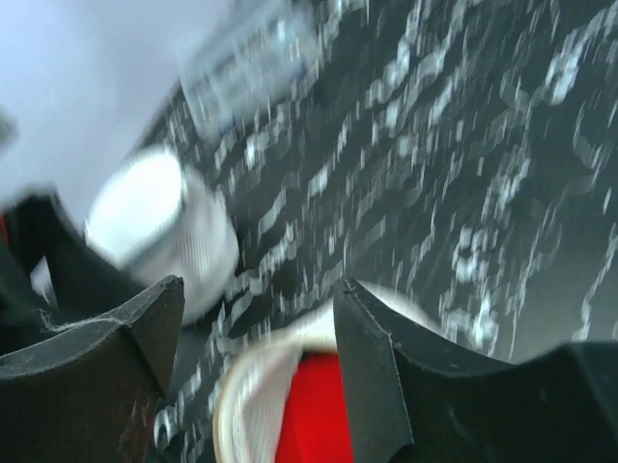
Find the distance between point (575,116) and the camera.
[1] 71.6 centimetres
[2] 38.9 centimetres
[2] 38.9 centimetres
Does point (327,130) appear closer to the camera than point (79,212) in this picture?
[1] Yes
[2] No
[1] Yes
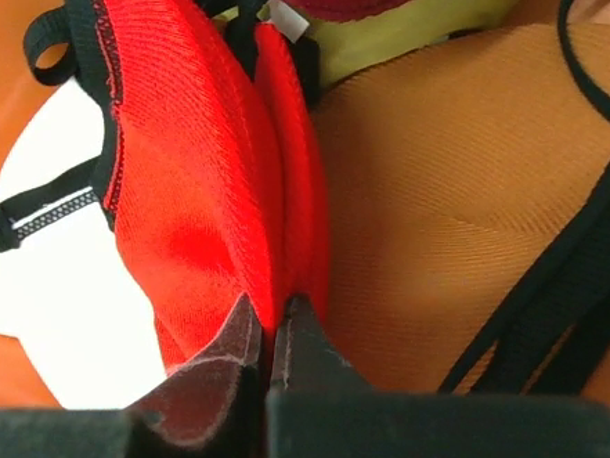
Find the distance between point (284,345) and the camera.
[1] 18.3 centimetres
[2] 10.5 centimetres
[2] 10.5 centimetres
Does point (490,400) appear closer to the camera than point (559,33) in this picture?
[1] No
[2] Yes
[2] Yes
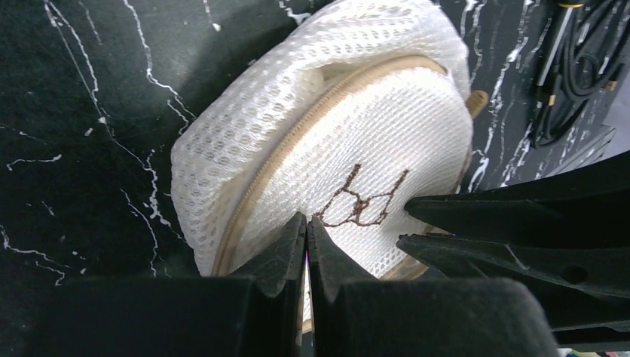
Find the distance between point (137,23) and the camera.
[1] 9.5 centimetres
[2] 16.0 centimetres
[1] 9.5 centimetres
Does point (209,223) appear closer to the camera than point (116,290) in this picture?
[1] No
[2] Yes
[1] No
